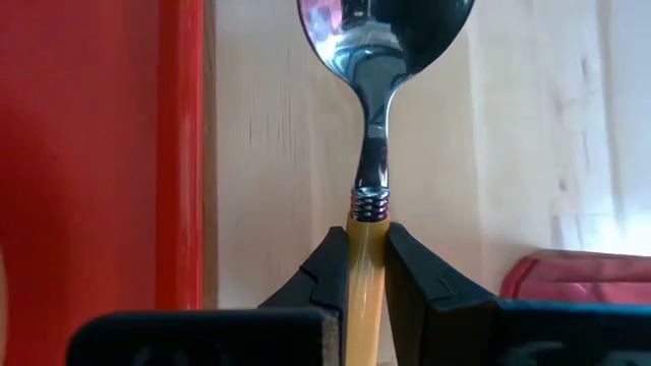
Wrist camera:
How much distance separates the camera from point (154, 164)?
0.152 meters.

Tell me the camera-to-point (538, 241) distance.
0.184 meters.

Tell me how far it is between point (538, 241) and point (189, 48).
0.203 meters.

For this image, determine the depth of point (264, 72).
0.165 meters.

